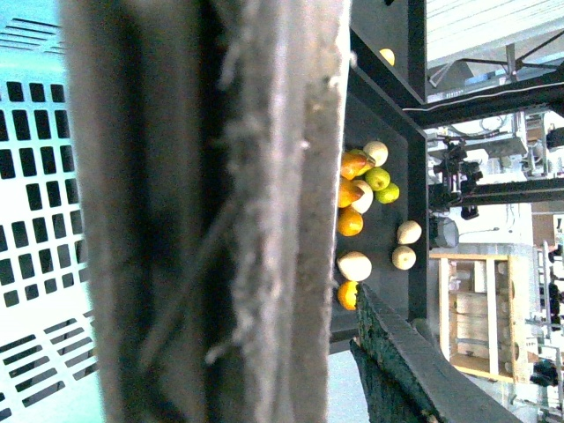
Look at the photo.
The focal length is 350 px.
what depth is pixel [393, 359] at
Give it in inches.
3 in from the camera.
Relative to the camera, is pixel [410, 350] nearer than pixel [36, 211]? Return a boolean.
true
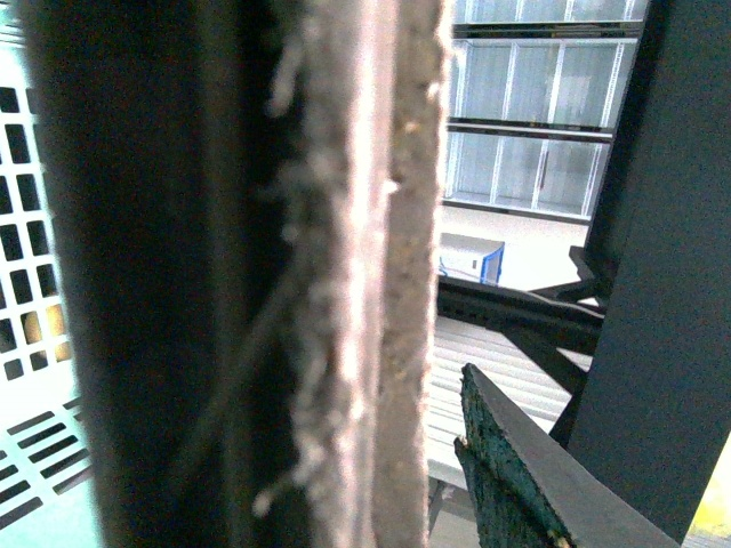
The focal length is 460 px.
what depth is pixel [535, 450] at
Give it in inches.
3 in from the camera.
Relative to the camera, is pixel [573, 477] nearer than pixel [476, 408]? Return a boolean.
true
